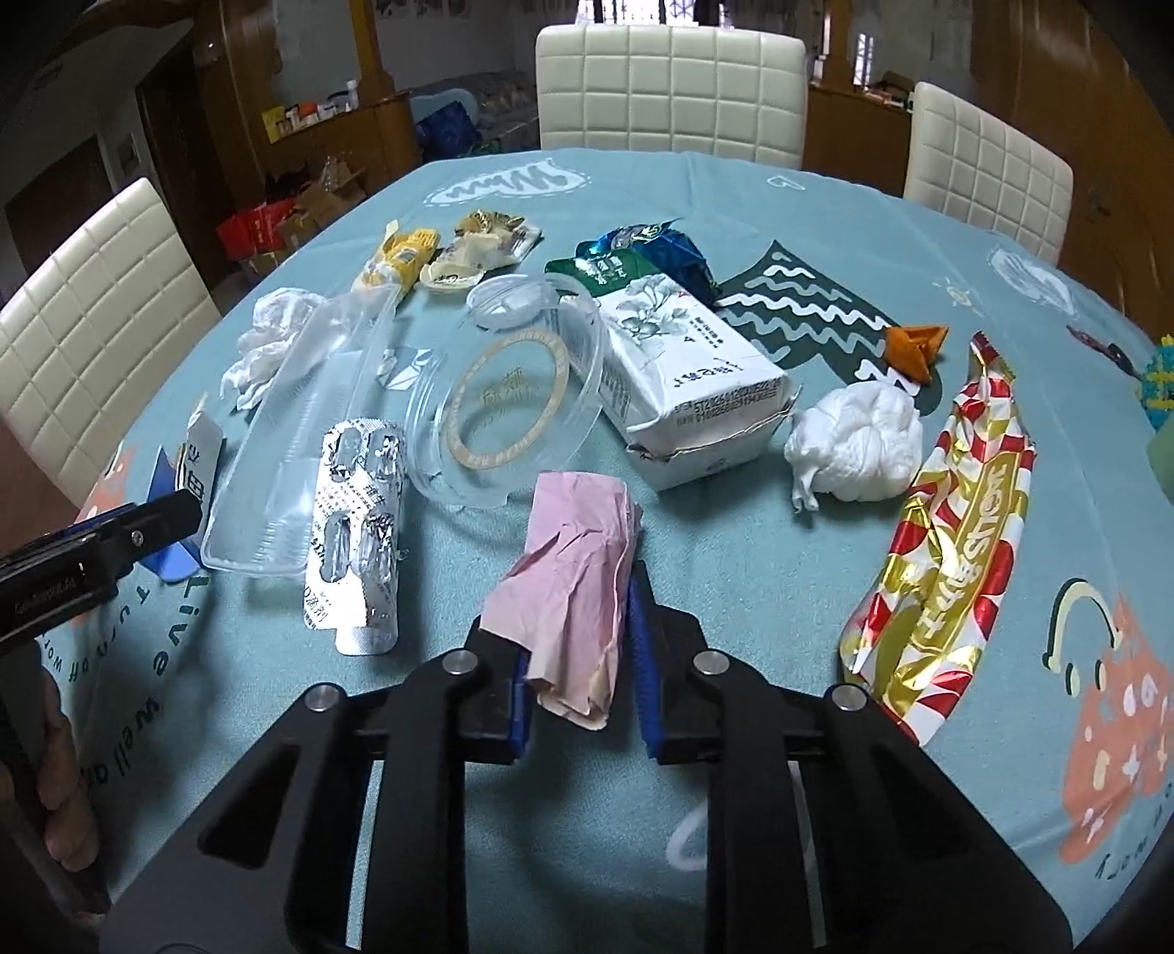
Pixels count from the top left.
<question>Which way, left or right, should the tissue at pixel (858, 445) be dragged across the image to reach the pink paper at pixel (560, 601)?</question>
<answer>Left.</answer>
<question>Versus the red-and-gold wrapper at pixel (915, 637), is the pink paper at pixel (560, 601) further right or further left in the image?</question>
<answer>Left.</answer>
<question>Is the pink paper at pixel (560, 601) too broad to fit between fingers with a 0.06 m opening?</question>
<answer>No.</answer>
